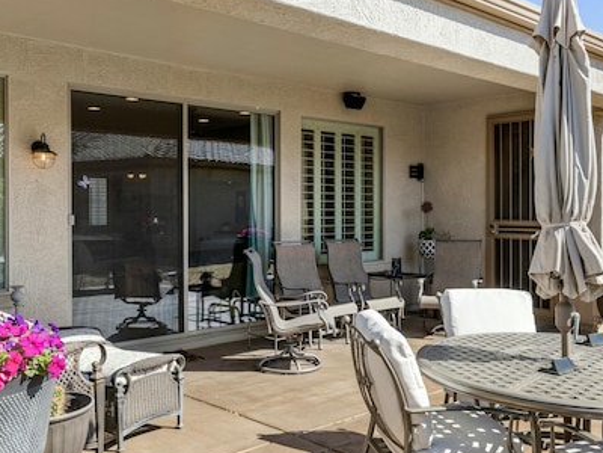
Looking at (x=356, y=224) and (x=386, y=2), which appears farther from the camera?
(x=356, y=224)

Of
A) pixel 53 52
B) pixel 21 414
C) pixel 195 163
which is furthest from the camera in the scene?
pixel 195 163

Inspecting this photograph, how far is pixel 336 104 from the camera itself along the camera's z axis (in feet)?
26.7

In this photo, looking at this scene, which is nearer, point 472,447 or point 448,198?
point 472,447

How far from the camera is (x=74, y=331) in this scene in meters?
5.04

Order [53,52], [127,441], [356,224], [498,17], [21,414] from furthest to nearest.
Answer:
[356,224], [53,52], [498,17], [127,441], [21,414]

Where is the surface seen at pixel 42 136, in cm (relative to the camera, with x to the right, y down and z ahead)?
(-236, -82, 581)

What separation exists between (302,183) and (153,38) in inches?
112

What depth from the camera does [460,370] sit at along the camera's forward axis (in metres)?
2.90

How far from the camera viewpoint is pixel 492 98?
27.4 feet

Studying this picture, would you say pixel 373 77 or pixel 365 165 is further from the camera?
pixel 365 165

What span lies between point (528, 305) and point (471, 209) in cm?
470

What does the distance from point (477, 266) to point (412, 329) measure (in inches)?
47.8

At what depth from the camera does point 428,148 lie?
30.2 ft

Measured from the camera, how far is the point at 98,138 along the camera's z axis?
633cm

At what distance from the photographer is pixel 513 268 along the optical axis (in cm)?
838

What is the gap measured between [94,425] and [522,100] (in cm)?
654

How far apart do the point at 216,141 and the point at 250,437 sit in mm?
3953

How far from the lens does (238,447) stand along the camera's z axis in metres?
3.92

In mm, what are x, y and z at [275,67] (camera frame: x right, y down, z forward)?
(-283, -1725, 6784)

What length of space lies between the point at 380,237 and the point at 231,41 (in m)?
3.99

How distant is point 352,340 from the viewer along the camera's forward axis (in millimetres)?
3064

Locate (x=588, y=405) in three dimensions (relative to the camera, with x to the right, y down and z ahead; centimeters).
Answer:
(111, 69, 240)
